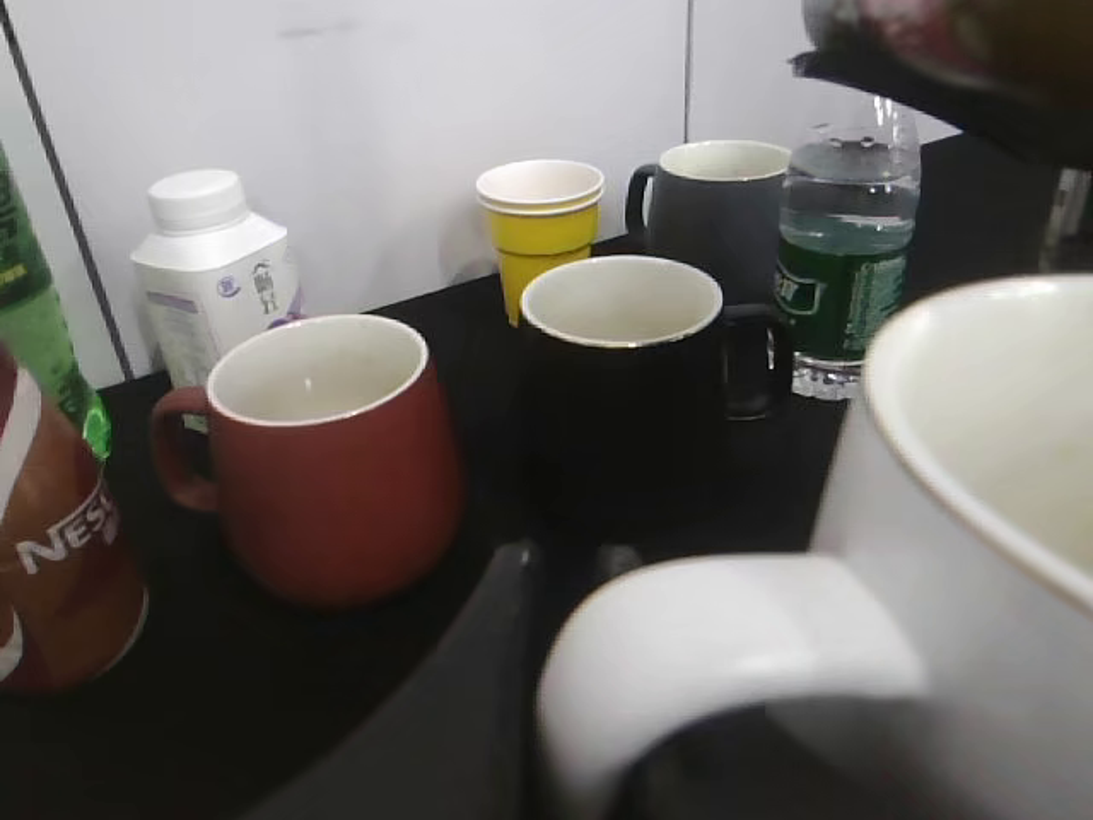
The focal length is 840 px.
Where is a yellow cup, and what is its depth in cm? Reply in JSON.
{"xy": [540, 222], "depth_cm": 45.4}
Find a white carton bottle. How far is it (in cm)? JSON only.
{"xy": [214, 267], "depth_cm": 35.9}
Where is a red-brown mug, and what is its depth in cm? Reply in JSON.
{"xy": [325, 453], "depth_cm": 27.1}
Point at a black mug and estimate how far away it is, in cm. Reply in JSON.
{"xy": [624, 376], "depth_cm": 30.4}
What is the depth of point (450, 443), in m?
0.31
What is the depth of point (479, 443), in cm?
38.8
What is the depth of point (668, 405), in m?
0.31
